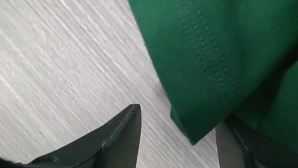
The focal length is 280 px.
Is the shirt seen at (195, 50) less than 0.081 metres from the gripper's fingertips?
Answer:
Yes
